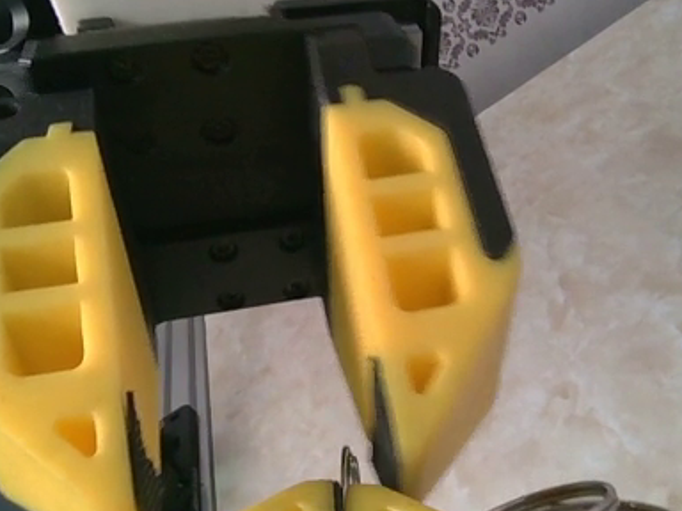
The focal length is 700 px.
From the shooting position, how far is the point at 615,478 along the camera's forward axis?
0.371 metres

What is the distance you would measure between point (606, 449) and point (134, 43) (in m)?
0.350

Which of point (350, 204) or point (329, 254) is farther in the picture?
point (329, 254)

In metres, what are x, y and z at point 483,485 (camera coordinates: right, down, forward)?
(0.085, 0.136, 0.413)

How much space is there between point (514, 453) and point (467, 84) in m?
0.466

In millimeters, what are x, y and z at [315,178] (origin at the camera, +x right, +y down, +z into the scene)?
(-6, -17, 155)

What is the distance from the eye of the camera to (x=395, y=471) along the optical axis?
0.095 metres

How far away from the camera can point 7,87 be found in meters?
0.136

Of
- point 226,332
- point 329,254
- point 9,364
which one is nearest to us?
point 9,364

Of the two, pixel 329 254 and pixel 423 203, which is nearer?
pixel 423 203

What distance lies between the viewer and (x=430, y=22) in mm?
156

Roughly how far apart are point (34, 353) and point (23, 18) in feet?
0.461

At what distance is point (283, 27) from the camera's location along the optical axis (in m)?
0.136

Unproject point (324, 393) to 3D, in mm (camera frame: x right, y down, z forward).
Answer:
(-13, 108, 550)

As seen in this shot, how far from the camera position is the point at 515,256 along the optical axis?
11.1 cm

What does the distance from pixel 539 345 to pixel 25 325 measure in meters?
0.410

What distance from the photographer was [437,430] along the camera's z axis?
9.7 centimetres

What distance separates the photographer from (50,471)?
89 millimetres

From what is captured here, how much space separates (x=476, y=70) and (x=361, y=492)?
0.727 m

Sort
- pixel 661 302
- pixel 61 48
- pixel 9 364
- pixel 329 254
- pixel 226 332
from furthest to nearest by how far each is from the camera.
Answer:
pixel 226 332
pixel 661 302
pixel 329 254
pixel 61 48
pixel 9 364

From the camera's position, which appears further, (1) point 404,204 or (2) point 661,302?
(2) point 661,302

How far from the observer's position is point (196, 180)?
0.148 meters

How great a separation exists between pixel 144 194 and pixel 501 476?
1.076 feet
